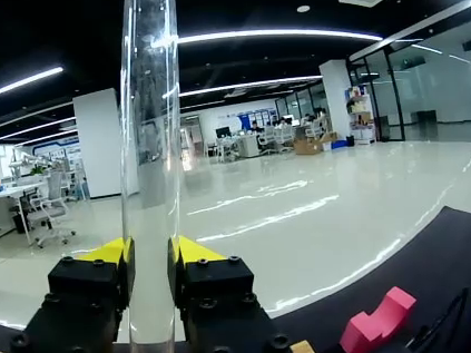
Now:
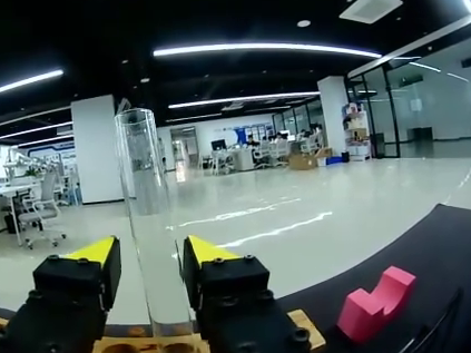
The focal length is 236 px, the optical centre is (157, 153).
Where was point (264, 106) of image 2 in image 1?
[267, 91]
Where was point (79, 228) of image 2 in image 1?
[88, 224]
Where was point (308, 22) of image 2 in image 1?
[308, 8]
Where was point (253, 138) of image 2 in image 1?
[257, 124]
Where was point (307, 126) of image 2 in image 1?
[311, 110]
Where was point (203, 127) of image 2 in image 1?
[206, 115]
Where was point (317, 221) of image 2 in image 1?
[322, 206]
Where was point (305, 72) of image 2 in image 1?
[307, 57]
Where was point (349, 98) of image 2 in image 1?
[351, 81]
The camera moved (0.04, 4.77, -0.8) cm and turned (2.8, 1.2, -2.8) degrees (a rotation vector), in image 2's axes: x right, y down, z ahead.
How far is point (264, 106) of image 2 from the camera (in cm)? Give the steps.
Match in image 1: (267, 91)
Lens distortion: too large to triangulate
Estimated depth ~ 541.5 cm
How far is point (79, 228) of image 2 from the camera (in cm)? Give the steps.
Match in image 1: (88, 224)
Lens distortion: too large to triangulate
Estimated depth ~ 328.7 cm
